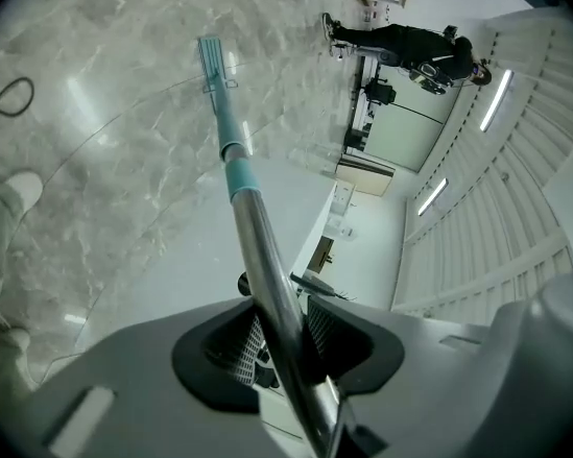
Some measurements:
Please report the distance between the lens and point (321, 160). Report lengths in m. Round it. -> That's 2.70 m.
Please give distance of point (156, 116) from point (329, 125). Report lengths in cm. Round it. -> ~256 cm
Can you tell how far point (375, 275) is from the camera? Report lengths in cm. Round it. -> Roughly 372 cm from the viewpoint.
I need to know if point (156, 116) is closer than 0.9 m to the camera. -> yes
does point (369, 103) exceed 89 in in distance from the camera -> yes
